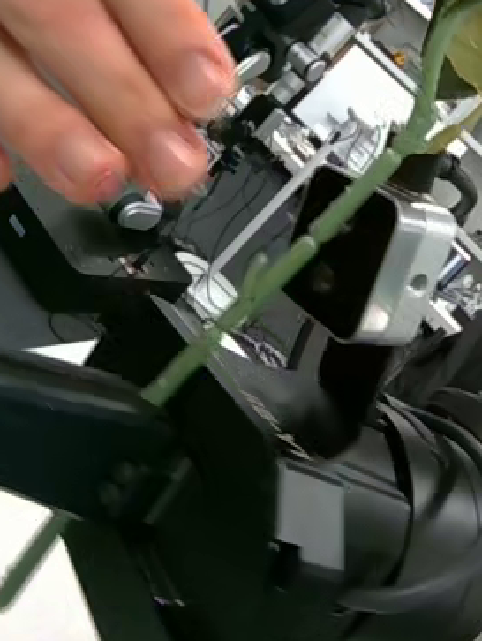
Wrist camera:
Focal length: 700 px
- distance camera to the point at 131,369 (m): 0.208
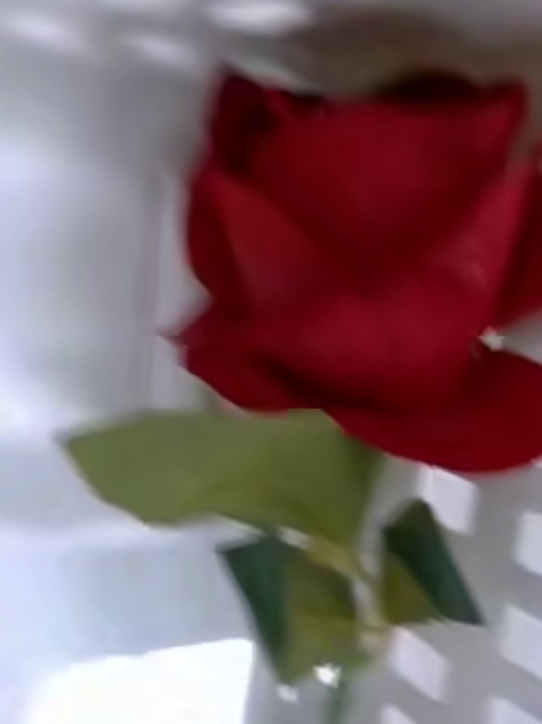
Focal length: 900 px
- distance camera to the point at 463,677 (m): 0.226
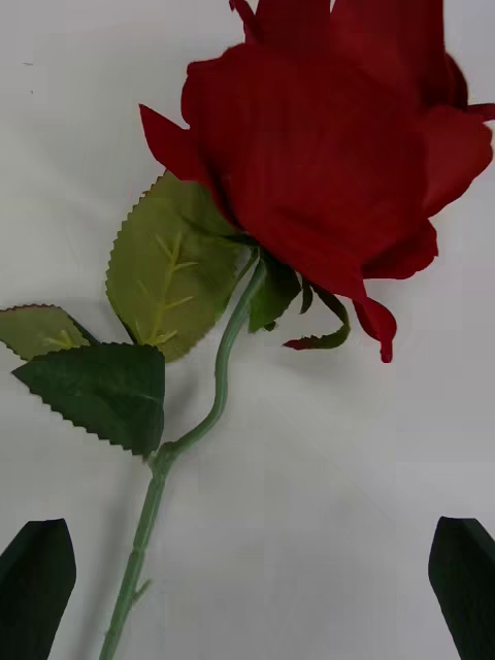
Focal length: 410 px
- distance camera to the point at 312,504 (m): 0.171
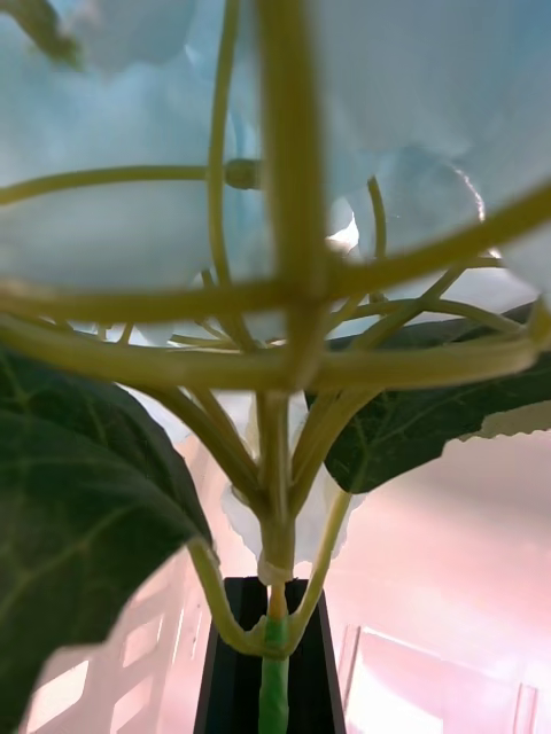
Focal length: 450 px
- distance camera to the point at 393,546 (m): 0.175
